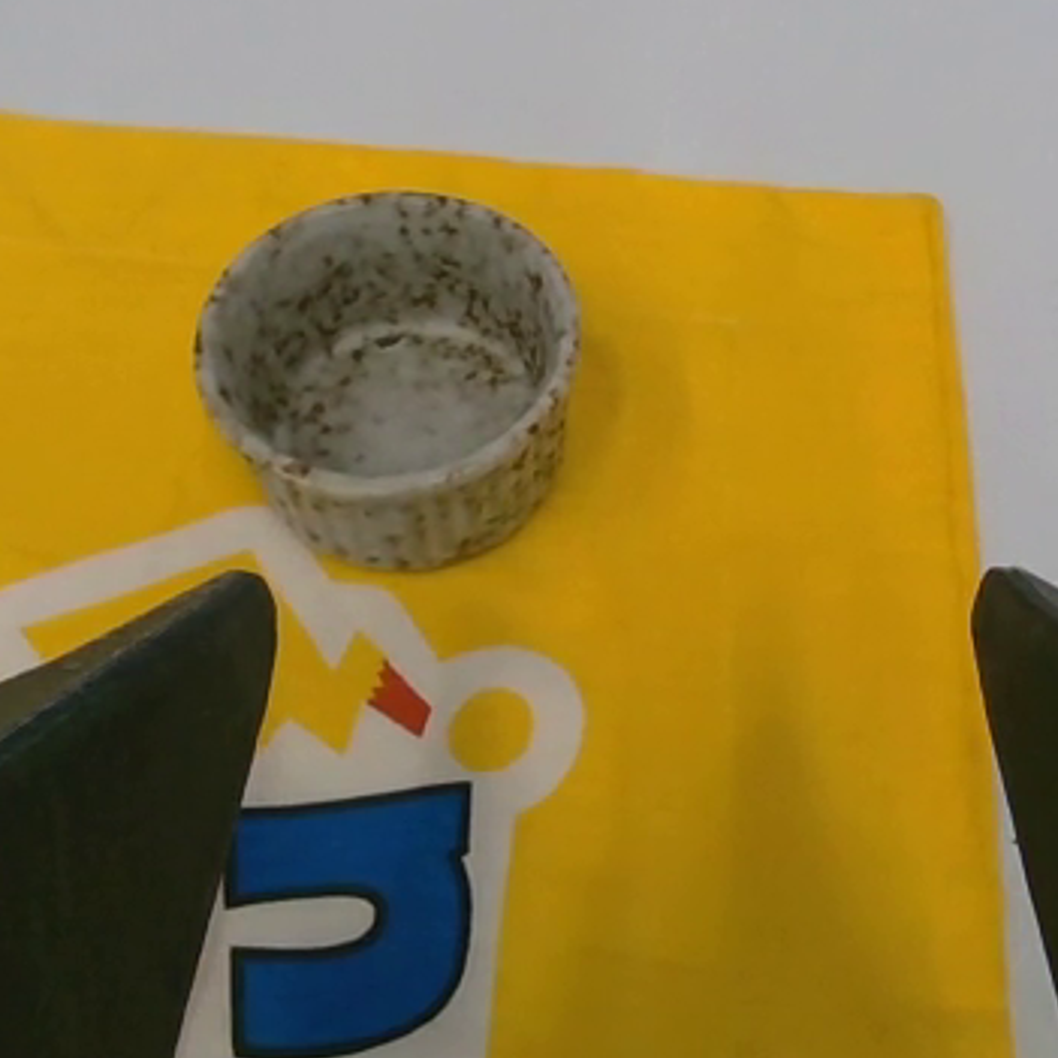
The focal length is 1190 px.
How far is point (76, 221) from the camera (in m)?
0.28
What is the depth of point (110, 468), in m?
0.24
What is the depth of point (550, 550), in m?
0.24
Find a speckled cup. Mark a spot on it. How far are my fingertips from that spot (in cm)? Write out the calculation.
Where the fingertips would meet: pixel (624, 605), depth ≈ 14.9 cm
Speckled cup: pixel (390, 345), depth ≈ 26.2 cm
Forward = object depth - fingertip depth = 26.2 - 14.9 = 11.3 cm
Right of the fingertips ≈ -5.5 cm
Down from the fingertips ≈ -4.2 cm
Straight-line distance = sqrt(forward^2 + right^2 + down^2) = sqrt(11.3^2 + (-5.5)^2 + (-4.2)^2) = 13.3 cm
